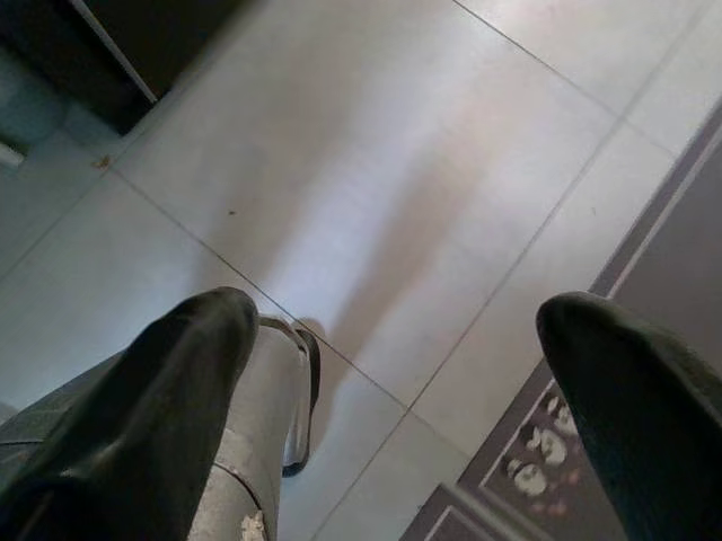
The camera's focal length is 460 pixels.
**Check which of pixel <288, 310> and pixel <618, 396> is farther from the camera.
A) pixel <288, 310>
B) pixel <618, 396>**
A) pixel <288, 310>

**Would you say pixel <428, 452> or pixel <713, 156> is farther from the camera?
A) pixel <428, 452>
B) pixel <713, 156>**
B) pixel <713, 156>

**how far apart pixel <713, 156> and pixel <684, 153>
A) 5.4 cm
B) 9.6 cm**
A) 5.4 cm

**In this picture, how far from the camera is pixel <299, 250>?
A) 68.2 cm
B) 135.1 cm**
A) 68.2 cm

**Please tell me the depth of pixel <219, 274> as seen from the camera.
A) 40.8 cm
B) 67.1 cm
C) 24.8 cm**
B) 67.1 cm

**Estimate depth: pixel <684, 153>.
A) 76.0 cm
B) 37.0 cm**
A) 76.0 cm

